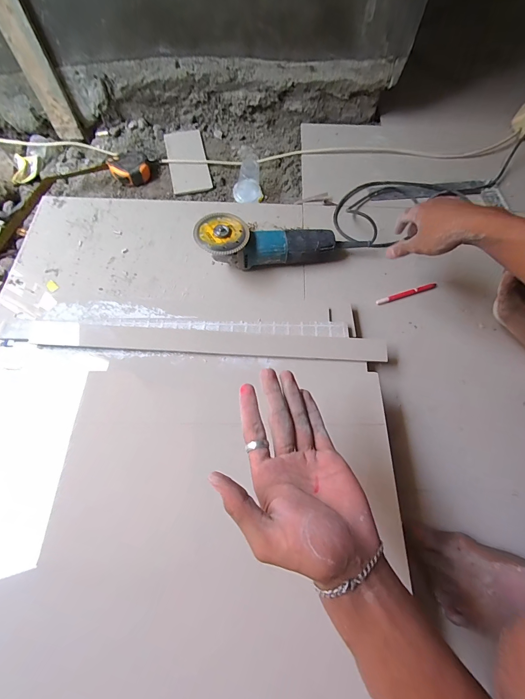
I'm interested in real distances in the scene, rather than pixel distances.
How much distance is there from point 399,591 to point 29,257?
81.3 cm

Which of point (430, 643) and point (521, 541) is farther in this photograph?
point (521, 541)

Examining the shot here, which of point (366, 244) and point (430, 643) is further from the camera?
point (366, 244)

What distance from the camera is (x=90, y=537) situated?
71.2cm

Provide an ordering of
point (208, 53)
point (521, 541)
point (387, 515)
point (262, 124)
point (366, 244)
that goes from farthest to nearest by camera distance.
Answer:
1. point (262, 124)
2. point (208, 53)
3. point (366, 244)
4. point (521, 541)
5. point (387, 515)

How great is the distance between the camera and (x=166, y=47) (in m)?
0.697

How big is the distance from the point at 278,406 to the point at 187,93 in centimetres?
87.2

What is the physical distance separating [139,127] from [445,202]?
0.809m

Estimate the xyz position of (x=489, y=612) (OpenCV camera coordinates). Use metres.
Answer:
(0.288, 0.336, 0.409)

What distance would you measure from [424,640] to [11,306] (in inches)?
29.64

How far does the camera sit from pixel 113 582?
0.684 meters

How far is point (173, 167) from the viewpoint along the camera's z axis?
2.654ft

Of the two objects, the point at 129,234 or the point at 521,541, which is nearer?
the point at 521,541

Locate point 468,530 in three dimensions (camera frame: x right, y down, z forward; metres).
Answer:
(0.297, 0.263, 0.464)

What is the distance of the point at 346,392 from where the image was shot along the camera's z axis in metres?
0.490

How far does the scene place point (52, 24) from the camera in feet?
2.190

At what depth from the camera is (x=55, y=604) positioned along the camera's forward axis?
0.605 metres

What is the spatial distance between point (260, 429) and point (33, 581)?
630 millimetres

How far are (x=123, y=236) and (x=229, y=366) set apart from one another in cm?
38.9

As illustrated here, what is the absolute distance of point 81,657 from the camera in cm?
57.7

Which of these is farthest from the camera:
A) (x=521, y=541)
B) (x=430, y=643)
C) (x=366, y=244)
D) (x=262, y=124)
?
(x=262, y=124)

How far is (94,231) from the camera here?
690mm

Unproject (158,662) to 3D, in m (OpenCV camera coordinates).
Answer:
(-0.198, 0.598, 0.612)
